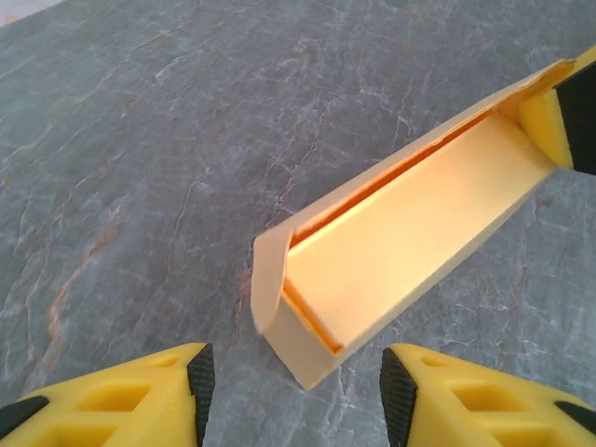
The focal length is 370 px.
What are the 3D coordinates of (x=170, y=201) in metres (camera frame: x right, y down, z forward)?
(-0.087, -0.016, 0.259)

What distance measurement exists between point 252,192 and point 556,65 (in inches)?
7.37

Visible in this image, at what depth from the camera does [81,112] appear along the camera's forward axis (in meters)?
0.294

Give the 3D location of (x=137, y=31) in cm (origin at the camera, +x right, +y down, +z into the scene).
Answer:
(-15.1, -18.6, 35.0)

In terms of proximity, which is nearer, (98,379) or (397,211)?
(98,379)

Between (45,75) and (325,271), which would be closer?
(325,271)

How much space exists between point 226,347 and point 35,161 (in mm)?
200

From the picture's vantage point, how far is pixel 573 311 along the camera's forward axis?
0.239 metres

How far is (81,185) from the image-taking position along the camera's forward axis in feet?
0.853

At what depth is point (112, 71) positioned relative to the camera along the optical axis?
320 millimetres

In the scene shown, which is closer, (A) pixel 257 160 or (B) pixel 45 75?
(A) pixel 257 160

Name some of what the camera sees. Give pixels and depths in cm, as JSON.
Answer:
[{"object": "paper box", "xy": [410, 224], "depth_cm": 14.2}]

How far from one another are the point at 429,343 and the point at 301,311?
0.439ft

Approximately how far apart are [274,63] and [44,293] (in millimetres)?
263

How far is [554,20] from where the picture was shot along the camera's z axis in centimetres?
41.4

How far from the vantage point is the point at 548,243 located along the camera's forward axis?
0.867ft

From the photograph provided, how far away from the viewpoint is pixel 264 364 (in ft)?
0.690

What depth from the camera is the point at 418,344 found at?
0.729ft
